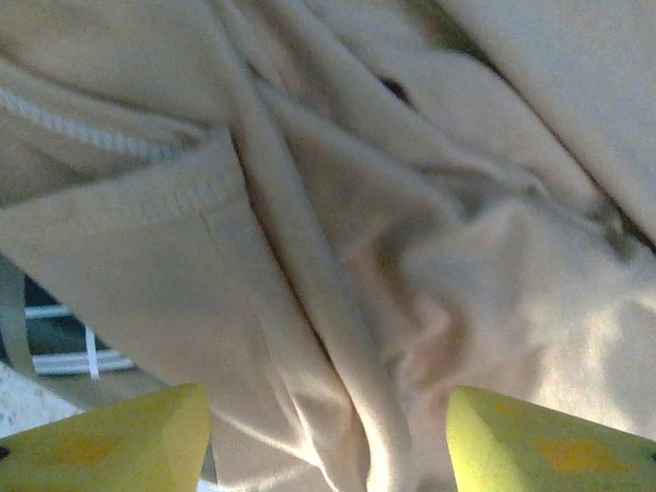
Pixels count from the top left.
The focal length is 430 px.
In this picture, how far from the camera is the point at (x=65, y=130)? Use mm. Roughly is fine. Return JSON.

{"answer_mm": 102}

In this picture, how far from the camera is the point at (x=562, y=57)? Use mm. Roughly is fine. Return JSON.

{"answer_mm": 126}

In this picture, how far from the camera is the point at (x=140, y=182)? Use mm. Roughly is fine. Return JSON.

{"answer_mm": 99}

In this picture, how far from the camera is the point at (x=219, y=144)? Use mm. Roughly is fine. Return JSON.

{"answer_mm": 101}

